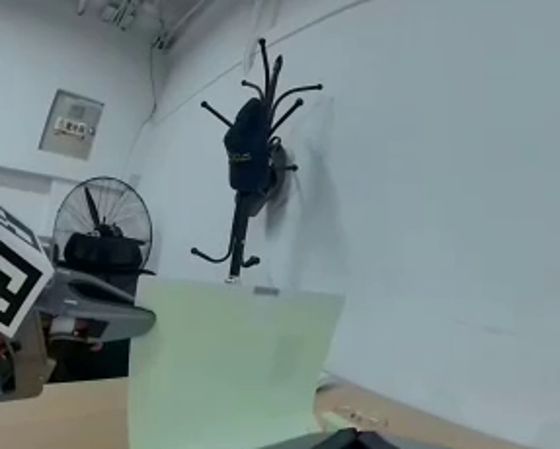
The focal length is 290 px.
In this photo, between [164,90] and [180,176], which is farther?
[164,90]

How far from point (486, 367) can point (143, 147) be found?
3056mm

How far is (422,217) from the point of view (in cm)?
66.9

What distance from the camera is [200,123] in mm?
1872

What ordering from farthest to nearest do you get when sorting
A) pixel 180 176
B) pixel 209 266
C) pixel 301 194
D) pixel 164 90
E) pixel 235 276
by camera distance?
pixel 164 90 → pixel 180 176 → pixel 209 266 → pixel 301 194 → pixel 235 276

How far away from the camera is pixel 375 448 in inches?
2.91

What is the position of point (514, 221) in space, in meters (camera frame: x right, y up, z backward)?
(0.478, 0.029, -0.499)

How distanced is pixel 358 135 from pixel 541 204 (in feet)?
1.83

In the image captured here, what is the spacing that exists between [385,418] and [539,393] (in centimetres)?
33.4

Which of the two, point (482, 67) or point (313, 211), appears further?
point (313, 211)

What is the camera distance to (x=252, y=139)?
2.860 feet

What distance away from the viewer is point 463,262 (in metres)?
0.56

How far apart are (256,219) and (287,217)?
18.6 centimetres

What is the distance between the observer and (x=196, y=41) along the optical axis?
95.94 inches

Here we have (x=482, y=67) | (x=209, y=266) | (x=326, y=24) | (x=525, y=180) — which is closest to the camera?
(x=525, y=180)

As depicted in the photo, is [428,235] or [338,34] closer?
[428,235]

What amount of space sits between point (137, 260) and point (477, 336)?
4.648 feet

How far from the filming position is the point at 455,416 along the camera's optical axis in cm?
47.9

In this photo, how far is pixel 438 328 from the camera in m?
0.57

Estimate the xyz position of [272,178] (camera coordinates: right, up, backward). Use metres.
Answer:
(-0.028, 0.160, -1.071)

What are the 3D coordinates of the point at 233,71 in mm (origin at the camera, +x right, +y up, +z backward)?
(-287, 870, -1712)

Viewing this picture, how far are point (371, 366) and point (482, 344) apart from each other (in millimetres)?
299

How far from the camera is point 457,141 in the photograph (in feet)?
2.11
